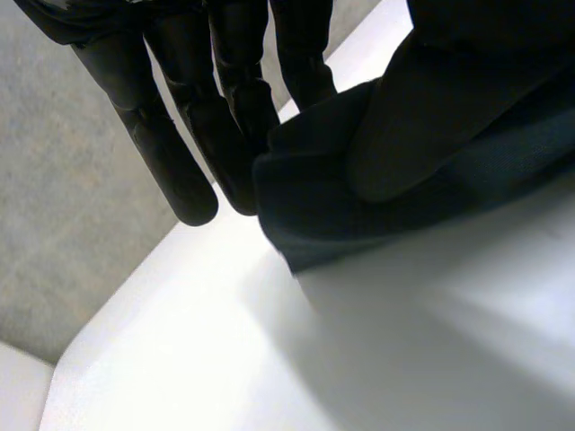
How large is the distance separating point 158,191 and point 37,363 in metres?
0.31

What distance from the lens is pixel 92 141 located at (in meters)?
0.52

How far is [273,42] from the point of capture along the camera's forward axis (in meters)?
0.61

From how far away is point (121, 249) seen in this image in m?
0.57

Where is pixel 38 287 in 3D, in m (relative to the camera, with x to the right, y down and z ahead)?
(-0.378, 0.105, 0.527)

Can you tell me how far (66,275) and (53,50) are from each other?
0.33 m

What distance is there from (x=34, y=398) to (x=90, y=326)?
4.41 inches

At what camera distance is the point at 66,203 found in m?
0.52

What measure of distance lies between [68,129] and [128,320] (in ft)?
0.95

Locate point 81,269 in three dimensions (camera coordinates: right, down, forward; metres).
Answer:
(-0.324, 0.081, 0.549)

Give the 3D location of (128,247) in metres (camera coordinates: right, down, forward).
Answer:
(-0.261, 0.047, 0.572)

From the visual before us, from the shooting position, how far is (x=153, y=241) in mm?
586

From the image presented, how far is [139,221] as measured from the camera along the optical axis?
1.878ft

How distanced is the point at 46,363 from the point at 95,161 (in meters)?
0.32

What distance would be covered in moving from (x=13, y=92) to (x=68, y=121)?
70 millimetres

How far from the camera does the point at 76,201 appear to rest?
0.53 metres

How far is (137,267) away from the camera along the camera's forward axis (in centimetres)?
58.0

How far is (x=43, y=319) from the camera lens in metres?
0.54
